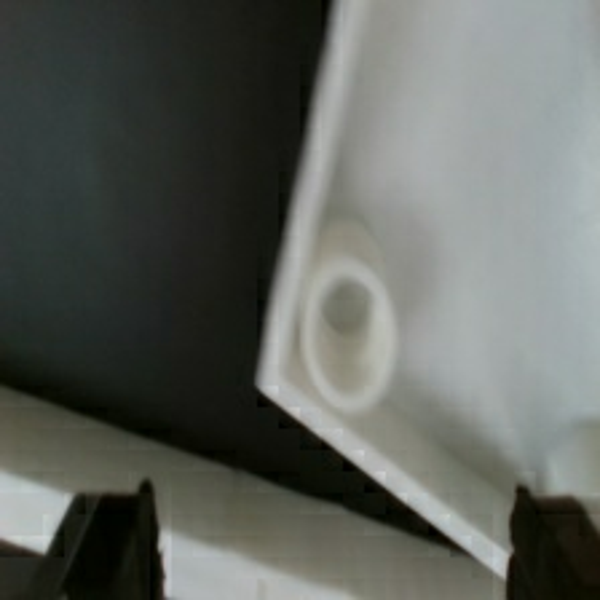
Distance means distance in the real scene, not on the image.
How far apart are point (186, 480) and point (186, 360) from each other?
0.100 feet

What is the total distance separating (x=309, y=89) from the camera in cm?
16.0

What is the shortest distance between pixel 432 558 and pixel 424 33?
0.432 feet

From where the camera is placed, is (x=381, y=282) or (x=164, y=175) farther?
(x=164, y=175)

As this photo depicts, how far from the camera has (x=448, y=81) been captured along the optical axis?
0.154 meters

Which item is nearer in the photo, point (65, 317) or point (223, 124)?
point (223, 124)

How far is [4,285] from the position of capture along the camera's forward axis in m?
0.186

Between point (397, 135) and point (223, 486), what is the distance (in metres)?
0.115

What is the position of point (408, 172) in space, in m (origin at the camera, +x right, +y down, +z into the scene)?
(0.040, -0.026, 0.162)

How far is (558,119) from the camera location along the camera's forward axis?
15.5 centimetres

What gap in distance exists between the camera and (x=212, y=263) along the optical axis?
17.8 centimetres

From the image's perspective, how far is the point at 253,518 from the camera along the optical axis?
0.188m

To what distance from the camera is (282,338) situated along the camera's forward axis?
153 mm

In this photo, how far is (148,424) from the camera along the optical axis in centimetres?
19.8

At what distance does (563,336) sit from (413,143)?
7.9cm

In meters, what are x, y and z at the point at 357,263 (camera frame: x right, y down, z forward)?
(0.018, -0.006, 0.144)

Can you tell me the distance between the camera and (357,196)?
0.165m

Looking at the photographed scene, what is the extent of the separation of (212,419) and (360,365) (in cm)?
7.5

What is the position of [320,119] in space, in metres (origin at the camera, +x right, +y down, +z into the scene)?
(0.005, -0.032, 0.136)

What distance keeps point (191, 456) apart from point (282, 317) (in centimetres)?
7.7
